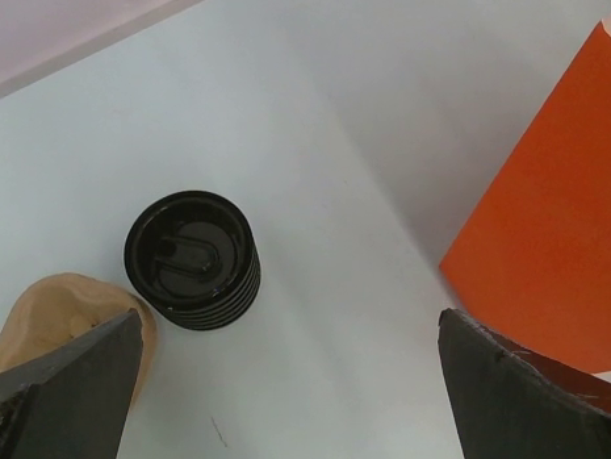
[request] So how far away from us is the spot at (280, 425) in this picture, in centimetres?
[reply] The spot at (280, 425) sits about 37.4 cm away.
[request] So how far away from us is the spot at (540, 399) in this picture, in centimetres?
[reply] The spot at (540, 399) sits about 8.8 cm away.
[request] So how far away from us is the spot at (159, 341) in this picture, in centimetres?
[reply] The spot at (159, 341) sits about 40.2 cm away.
